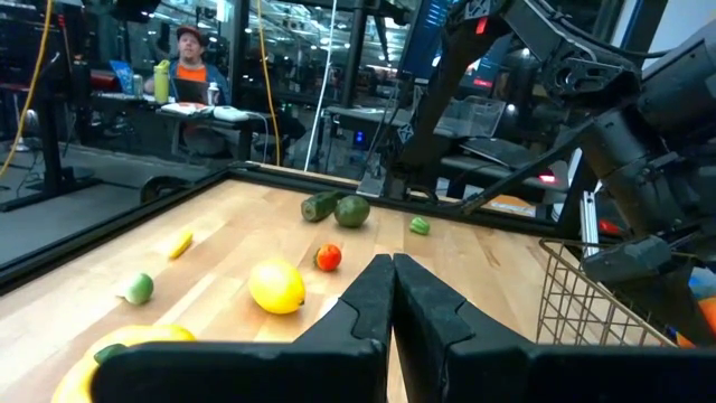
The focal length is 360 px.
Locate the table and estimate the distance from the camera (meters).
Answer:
(225, 236), 0.528 meters

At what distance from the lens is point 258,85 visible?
128.51 inches

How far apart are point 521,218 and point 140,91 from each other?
2.524 metres

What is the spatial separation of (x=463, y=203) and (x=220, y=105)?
220.9 centimetres

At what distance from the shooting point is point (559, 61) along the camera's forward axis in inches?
14.50

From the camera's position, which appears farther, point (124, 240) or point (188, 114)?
point (188, 114)

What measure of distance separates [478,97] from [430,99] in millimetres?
579

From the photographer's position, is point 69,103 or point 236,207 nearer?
point 236,207

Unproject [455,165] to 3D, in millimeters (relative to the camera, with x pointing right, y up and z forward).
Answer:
(288, 123, 1105)

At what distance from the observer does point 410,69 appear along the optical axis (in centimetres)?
112.7

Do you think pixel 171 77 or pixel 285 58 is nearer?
pixel 171 77

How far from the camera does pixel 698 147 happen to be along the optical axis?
0.937 feet

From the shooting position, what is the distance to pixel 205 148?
3039 mm

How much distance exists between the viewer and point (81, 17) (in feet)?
7.155

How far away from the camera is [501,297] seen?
49.0cm

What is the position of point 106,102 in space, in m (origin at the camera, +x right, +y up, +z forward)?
(-1.580, 0.639, 2.226)

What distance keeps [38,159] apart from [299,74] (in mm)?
2275

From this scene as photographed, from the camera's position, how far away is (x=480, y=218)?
77.2cm
